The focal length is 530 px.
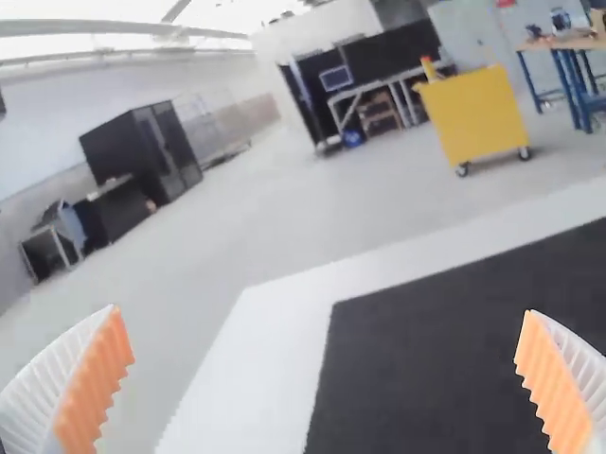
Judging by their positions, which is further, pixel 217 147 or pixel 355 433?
pixel 217 147

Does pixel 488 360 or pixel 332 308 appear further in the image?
pixel 332 308

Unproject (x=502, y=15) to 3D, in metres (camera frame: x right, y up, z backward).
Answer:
(2.490, 3.132, -6.402)

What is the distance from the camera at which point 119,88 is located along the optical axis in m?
7.777

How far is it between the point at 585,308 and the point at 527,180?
10.306 feet

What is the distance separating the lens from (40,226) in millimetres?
6606

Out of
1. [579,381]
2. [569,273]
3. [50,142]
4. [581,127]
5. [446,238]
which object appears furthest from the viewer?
[50,142]

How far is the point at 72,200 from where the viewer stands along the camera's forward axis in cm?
705.7

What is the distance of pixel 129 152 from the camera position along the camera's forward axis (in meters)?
7.551

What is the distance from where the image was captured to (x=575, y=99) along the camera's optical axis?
436.6 cm

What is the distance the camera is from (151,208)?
7.933 m

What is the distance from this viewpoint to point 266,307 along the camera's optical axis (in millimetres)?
1076

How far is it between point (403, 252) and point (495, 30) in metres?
6.555

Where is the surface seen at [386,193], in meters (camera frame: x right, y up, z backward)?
(0.524, 0.375, -4.538)

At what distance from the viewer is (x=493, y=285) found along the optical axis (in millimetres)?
799

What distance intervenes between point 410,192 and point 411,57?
3698mm

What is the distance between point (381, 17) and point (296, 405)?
25.563 feet

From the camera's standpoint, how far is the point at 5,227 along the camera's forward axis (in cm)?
584.2

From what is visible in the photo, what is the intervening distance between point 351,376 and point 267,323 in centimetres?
32.5

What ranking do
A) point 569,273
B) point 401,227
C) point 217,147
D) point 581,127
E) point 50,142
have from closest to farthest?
point 569,273 < point 401,227 < point 581,127 < point 50,142 < point 217,147

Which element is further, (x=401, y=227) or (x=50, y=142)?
(x=50, y=142)

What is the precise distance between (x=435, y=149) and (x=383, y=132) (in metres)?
2.172

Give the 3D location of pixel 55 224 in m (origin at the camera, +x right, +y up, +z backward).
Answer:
(-3.975, 0.173, -6.710)
